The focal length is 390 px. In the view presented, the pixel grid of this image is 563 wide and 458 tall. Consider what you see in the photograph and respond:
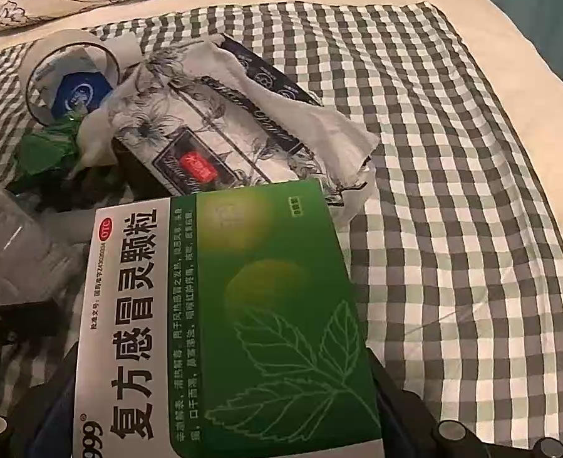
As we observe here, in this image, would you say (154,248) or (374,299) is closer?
(154,248)

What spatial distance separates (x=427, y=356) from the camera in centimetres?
16.7

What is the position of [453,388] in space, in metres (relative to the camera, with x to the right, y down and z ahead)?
(0.082, 0.071, 0.156)

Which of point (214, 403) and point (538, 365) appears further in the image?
point (538, 365)

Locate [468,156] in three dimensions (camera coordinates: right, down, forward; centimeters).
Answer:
(12.6, -4.8, 23.4)

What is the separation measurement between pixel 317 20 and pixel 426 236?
26.1 cm

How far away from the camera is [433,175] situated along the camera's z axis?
0.751ft

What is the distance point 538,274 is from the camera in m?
0.176

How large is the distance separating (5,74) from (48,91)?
0.557 feet

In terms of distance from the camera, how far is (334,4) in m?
0.393

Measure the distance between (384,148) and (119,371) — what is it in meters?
0.211

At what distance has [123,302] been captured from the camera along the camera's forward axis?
0.097m

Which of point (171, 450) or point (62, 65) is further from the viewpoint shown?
point (62, 65)

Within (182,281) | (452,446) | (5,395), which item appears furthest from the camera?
(5,395)

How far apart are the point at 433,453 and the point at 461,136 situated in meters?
0.228

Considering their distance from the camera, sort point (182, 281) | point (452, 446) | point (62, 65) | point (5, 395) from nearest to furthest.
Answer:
point (452, 446) < point (182, 281) < point (5, 395) < point (62, 65)

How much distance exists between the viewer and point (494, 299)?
17.7 cm

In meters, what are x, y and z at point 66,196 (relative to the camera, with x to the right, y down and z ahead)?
(-0.138, -0.023, 0.222)

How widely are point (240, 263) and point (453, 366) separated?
12.3 cm

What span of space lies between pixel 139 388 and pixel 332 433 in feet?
0.154

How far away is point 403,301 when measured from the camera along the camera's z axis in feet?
0.606

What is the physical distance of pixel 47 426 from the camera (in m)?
0.065

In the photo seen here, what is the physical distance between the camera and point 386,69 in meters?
0.293
